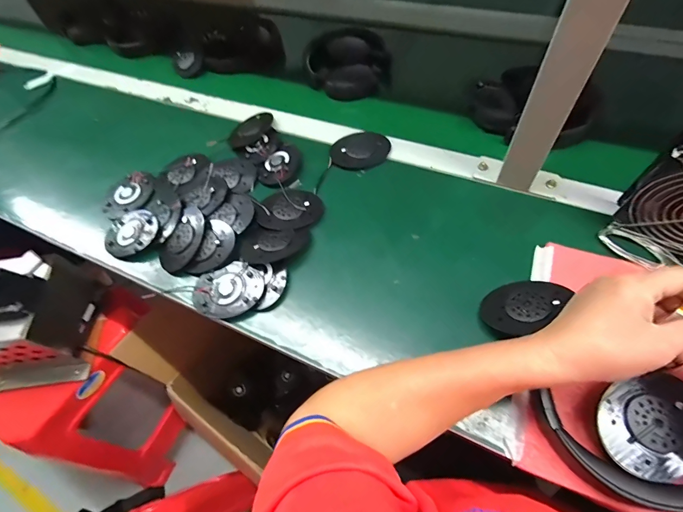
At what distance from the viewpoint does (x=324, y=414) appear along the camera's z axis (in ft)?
0.945

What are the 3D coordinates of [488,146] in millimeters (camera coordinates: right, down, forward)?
(215, -160, 510)

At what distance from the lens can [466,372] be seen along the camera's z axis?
273mm

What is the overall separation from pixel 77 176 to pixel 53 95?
0.625 feet

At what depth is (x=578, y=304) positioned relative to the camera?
10.34 inches

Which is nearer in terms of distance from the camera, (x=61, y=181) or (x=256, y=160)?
(x=256, y=160)

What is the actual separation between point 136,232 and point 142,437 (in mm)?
1035

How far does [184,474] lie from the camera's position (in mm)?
965

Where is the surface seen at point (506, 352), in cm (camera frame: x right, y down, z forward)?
(12.6, 7.4, 26.7)

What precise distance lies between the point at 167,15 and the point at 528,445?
105.1 cm

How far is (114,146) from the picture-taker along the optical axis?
2.111 ft

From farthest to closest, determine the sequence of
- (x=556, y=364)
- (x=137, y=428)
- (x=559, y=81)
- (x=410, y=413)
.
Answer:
(x=137, y=428)
(x=559, y=81)
(x=410, y=413)
(x=556, y=364)

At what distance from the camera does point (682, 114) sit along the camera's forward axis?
62.7 centimetres

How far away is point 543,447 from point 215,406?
0.890 meters

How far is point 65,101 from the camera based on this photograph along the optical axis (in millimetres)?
665

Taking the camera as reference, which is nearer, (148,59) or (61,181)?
(61,181)

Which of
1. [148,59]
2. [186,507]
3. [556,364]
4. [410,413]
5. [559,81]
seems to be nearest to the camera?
[556,364]

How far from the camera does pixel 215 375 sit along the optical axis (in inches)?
38.93

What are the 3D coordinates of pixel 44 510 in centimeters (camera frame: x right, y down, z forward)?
(-82.4, 70.5, 96.5)

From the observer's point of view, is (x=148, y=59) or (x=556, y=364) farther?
(x=148, y=59)

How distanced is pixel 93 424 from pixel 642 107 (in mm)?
1597

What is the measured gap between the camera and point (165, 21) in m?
0.816

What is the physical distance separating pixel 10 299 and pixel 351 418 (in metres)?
0.597
